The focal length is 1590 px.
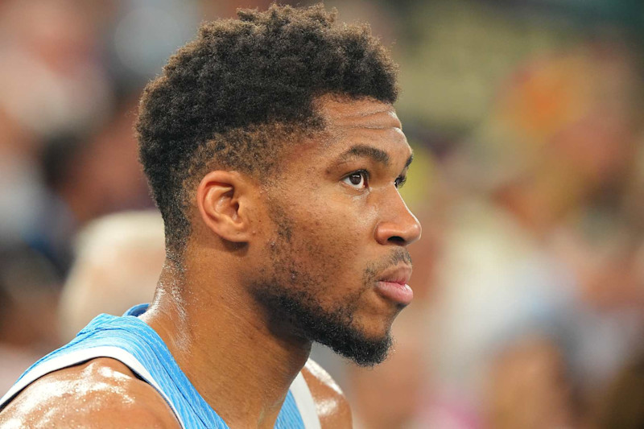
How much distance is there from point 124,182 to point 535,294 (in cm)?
314

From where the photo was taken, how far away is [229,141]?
4109 mm

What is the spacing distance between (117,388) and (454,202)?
7790 mm

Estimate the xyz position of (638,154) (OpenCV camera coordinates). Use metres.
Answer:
(2.42, -0.46, 12.12)

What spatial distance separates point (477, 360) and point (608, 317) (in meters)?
1.46

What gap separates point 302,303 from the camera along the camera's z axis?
13.2 feet

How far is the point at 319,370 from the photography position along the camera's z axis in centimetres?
557

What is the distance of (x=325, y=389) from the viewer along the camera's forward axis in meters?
5.39

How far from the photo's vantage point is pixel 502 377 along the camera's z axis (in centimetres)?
1002

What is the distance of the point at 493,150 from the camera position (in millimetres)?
11664

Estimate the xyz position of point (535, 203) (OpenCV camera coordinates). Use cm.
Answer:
(157, -8, 1167)

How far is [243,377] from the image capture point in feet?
13.6

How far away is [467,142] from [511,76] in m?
0.83

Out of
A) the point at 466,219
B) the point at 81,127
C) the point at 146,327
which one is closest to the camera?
the point at 146,327

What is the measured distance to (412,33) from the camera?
1159cm

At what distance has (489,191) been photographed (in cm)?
1144

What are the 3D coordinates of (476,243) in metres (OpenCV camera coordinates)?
(1.05, 0.20, 10.76)

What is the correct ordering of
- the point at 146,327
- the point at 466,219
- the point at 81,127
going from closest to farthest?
the point at 146,327, the point at 81,127, the point at 466,219

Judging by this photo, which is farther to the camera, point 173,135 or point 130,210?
point 130,210

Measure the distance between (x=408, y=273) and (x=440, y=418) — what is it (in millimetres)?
5499

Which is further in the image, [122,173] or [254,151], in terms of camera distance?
[122,173]

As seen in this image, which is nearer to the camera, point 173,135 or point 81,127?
point 173,135

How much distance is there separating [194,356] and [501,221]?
7.39 meters
